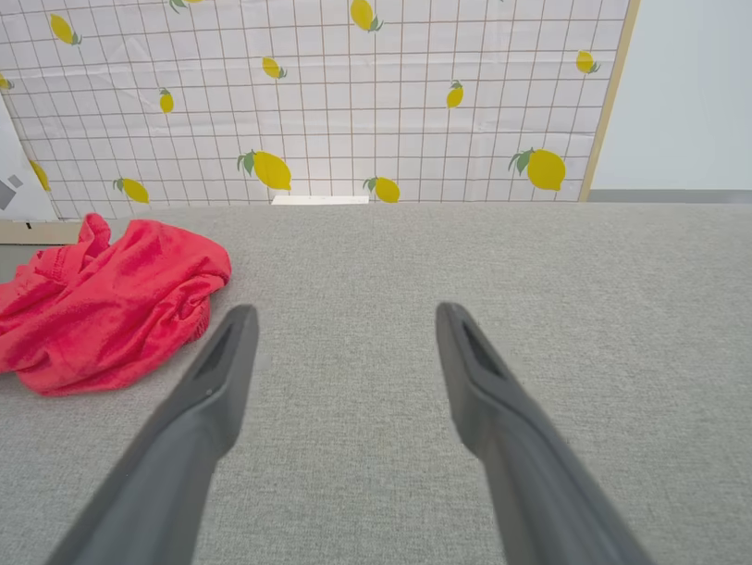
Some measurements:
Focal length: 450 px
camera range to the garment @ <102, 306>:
28.0 centimeters
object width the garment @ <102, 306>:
15.5 centimeters
